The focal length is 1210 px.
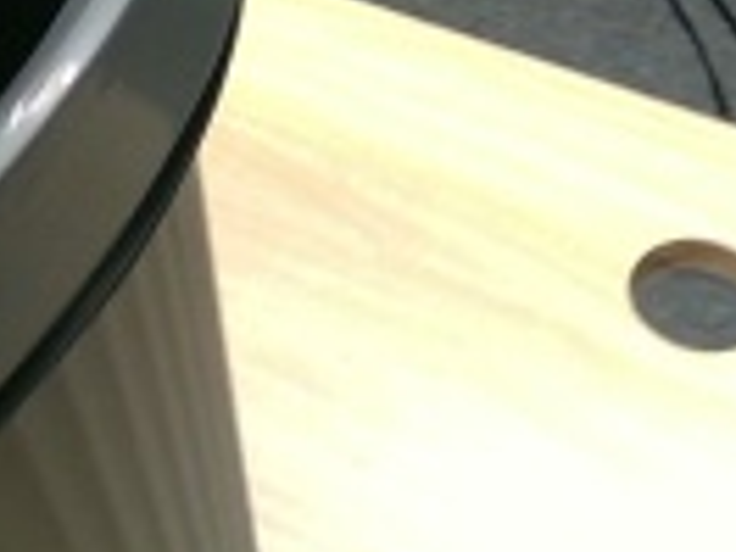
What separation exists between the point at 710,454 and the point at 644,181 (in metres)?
0.12

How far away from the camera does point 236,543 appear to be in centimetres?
29.5

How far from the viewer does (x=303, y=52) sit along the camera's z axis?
1.753ft

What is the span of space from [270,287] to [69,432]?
28.6 cm

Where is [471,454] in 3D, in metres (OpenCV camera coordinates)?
(0.033, 0.058, 0.411)

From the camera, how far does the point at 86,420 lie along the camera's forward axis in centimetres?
17.5

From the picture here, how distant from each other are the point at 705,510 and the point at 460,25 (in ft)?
3.75

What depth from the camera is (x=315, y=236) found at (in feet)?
1.54

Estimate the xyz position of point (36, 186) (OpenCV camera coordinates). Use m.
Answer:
(-0.034, -0.009, 0.120)

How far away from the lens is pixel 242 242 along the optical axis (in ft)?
1.54

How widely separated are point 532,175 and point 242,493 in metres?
0.23

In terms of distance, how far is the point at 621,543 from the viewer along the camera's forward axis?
1.277 feet

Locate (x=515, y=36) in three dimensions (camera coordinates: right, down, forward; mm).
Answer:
(176, -290, 1452)

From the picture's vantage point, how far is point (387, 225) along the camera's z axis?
0.47 m

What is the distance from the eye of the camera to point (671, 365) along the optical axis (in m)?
0.43

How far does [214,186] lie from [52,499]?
0.32 m

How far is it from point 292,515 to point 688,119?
0.23 metres

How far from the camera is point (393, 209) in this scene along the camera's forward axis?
1.566ft
